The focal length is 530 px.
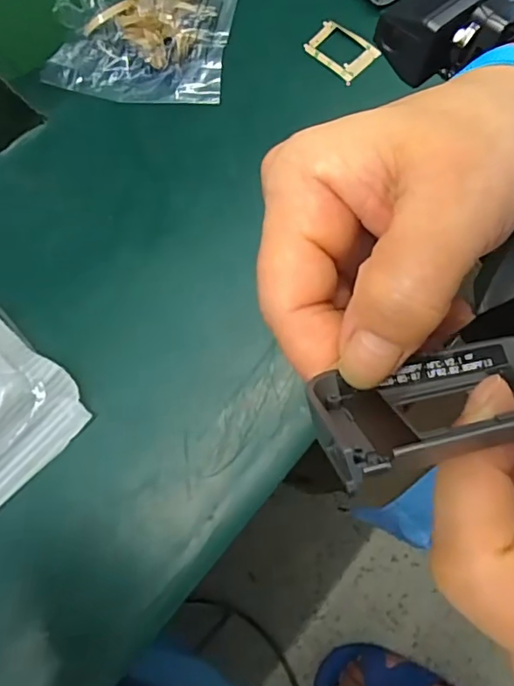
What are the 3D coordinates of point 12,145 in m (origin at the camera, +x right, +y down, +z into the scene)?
(-0.187, -0.157, 0.397)

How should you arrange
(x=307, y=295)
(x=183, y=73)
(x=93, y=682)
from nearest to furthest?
(x=307, y=295), (x=93, y=682), (x=183, y=73)

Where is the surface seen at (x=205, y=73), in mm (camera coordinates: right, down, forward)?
(-40, -210, 373)

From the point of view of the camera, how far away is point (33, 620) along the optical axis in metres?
0.347

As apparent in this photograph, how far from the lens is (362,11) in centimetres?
37.8

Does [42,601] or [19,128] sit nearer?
[42,601]

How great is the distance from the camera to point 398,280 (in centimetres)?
12.7

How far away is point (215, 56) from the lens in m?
0.379

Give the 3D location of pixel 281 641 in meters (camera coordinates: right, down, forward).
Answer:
(0.047, 0.438, 1.022)

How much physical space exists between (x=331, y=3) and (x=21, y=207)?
29.6 cm

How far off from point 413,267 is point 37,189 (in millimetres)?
351

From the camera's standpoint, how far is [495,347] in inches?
6.23

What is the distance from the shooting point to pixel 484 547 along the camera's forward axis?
12.5 centimetres

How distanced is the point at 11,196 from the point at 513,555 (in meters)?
0.391

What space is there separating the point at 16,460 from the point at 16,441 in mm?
10

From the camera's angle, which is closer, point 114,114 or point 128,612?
point 128,612

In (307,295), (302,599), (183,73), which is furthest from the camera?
(302,599)

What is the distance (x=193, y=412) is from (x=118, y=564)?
0.084 metres

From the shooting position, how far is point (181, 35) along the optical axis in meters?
0.381

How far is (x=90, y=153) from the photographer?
1.290 feet

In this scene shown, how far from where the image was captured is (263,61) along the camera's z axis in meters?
0.388

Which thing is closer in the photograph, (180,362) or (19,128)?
(180,362)

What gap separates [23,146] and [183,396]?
0.752ft
